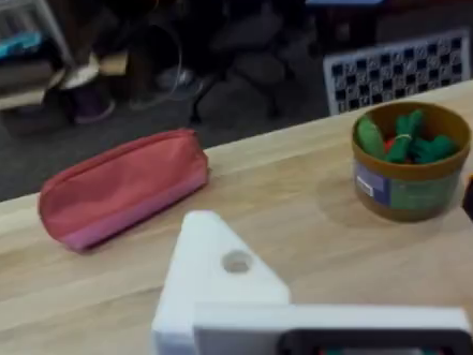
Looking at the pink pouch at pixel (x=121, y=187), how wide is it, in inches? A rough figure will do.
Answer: approx. 4 inches
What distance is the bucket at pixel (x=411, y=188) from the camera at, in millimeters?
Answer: approx. 443 millimeters
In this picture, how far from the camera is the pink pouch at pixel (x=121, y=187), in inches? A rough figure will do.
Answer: approx. 22 inches
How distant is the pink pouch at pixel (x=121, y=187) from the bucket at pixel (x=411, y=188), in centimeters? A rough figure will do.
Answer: approx. 39 centimeters
